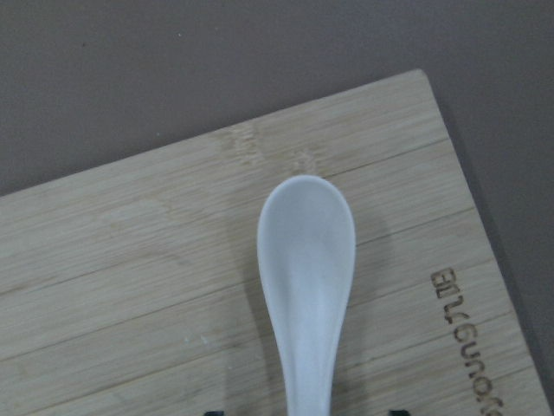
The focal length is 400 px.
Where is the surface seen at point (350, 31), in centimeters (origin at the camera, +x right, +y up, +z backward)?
(3.4, 8.5, -19.1)

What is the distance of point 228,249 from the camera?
16.3cm

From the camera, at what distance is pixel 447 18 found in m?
0.193

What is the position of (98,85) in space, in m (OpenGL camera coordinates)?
(-0.082, 0.057, -0.185)

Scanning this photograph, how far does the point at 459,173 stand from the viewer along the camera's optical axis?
16.9 centimetres

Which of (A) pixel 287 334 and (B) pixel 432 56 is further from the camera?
(B) pixel 432 56

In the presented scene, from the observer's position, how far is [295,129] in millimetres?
169

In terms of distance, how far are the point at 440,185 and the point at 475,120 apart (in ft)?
0.144

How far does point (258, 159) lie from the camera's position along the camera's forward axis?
0.550 ft

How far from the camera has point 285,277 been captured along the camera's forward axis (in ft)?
0.511

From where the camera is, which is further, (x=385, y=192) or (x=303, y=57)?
(x=303, y=57)

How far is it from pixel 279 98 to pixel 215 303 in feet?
0.315

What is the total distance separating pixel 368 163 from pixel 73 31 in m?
0.149

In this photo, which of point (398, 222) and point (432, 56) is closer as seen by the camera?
point (398, 222)

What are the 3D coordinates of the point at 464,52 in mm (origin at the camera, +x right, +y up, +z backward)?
(89, 75, -191)

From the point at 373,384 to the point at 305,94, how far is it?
0.128 m

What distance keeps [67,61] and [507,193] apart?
0.692ft

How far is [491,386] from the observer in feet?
0.522

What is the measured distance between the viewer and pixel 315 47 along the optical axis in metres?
0.189

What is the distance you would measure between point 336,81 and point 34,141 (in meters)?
0.140

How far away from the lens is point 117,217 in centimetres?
16.3
